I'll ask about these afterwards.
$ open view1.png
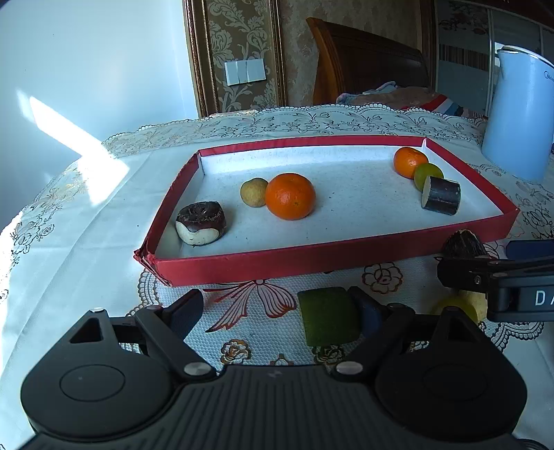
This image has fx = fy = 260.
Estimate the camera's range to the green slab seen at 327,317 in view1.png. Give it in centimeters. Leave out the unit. 11.8
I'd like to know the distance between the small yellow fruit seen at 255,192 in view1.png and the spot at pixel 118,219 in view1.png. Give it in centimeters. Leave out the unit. 16.1
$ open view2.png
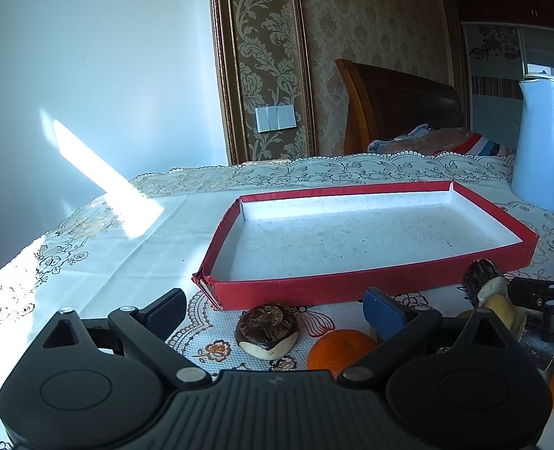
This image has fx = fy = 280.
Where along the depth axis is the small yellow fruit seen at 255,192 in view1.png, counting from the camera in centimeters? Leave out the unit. 23.2
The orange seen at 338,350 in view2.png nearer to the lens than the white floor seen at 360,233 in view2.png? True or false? True
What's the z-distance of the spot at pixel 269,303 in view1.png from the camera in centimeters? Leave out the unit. 16.3
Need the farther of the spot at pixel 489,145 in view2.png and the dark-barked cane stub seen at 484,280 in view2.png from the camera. spot at pixel 489,145 in view2.png
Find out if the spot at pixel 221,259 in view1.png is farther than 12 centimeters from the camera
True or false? True
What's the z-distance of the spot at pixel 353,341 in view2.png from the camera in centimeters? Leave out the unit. 14.3
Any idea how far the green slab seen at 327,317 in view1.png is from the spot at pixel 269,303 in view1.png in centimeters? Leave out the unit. 5.4
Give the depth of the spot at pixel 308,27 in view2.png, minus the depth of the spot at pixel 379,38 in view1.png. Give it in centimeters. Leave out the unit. -26.0
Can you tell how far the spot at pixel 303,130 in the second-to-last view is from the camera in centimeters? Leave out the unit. 44.1
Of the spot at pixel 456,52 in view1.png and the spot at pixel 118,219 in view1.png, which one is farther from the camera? spot at pixel 456,52 in view1.png
